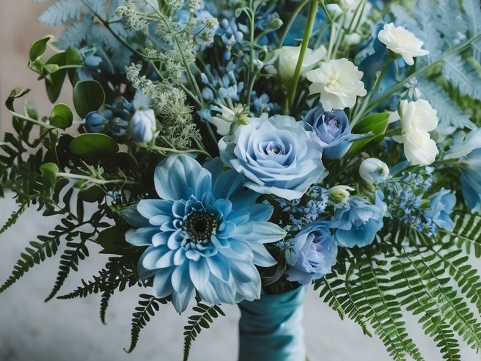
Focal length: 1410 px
check: width of the blue rose at <275, 155> < 20 cm? (yes/no)
Yes

Tell me if the blue chrysanthemum at <202, 233> would slide into a 20 cm opening without touching the sides. (yes/no)
Yes

What distance is the blue chrysanthemum at <202, 233> from the camera at? Roughly is fine.
Its depth is about 100 cm.

Identify the one closer to the camera: the blue satin ribbon at <273, 334> or the blue rose at <275, 155>.
Looks like the blue rose.

